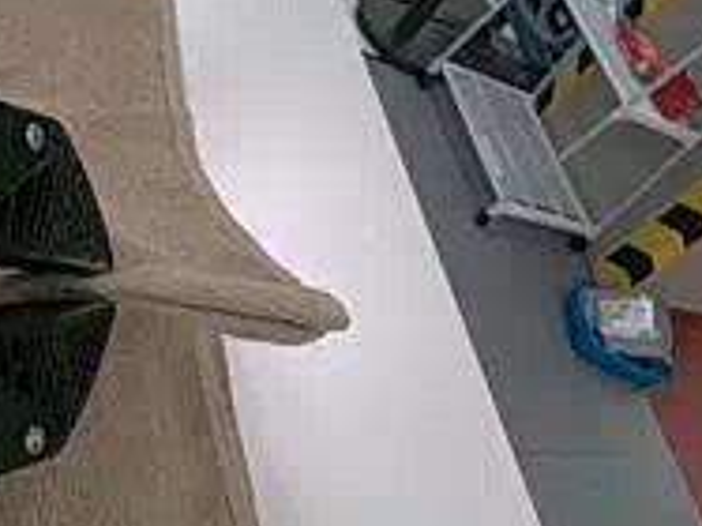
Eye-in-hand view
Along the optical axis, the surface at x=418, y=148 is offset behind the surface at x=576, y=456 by 0.4 m.
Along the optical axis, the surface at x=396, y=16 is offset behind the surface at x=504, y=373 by 0.7 m.
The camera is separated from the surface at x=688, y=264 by 2.3 m.
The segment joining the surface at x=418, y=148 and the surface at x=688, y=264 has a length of 0.9 m.
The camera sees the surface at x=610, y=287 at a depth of 2.3 m.
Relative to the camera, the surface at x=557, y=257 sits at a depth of 2.3 m.
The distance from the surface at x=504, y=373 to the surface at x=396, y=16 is 1.2 m.
